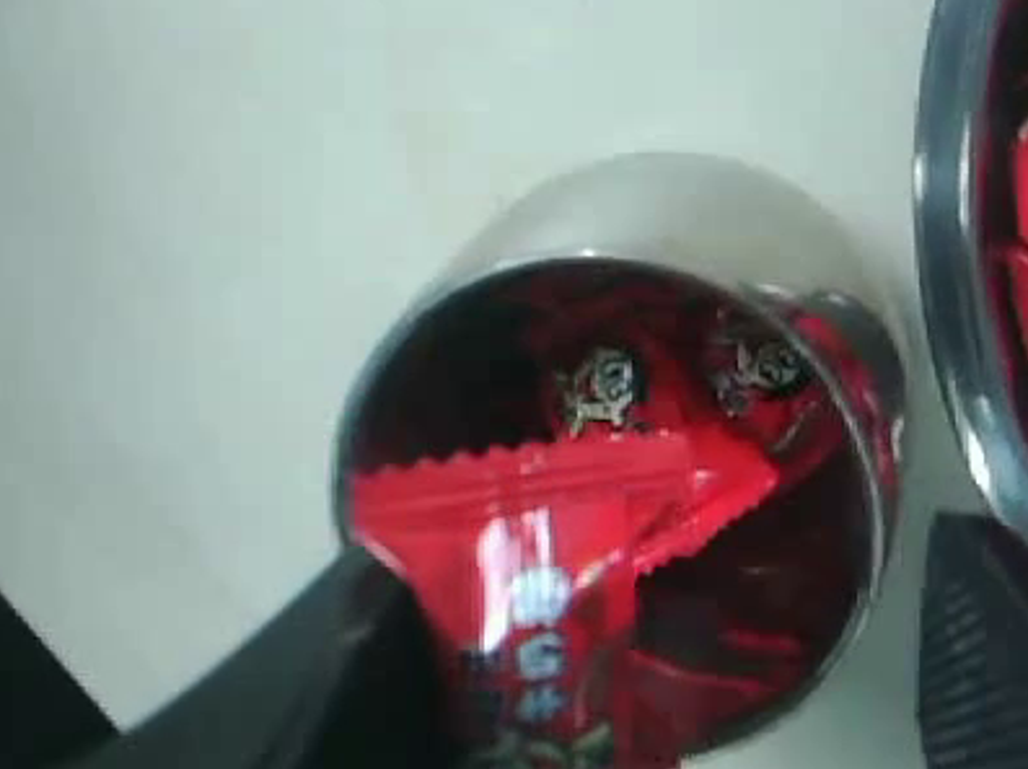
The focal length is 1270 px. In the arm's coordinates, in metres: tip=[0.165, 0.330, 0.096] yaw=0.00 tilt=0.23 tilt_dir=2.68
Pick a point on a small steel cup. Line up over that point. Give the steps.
Small steel cup: pixel (705, 226)
Going straight down, the gripper lands at: (686, 603)
Error right in the image ≈ -0.008 m
Error up in the image ≈ 0.024 m
Image right, in the arm's axes = (cos(yaw), sin(yaw)) = (cos(0.00), sin(0.00)) = (1.000, 0.000)
Image up, in the arm's axes = (-sin(yaw), cos(yaw)) = (0.000, 1.000)
Move = error right × image right + error up × image up = -0.008 × (1.000, 0.000) + 0.024 × (0.000, 1.000) = (-0.008, 0.024) m
Goal = tip + move = (0.165, 0.330) + (-0.008, 0.024) = (0.157, 0.354) m
Distance to move = √((-0.008)² + 0.024²) = 0.025 m
Already lined up (within 0.02 m)? 0.025 ≥ 0.02, so no
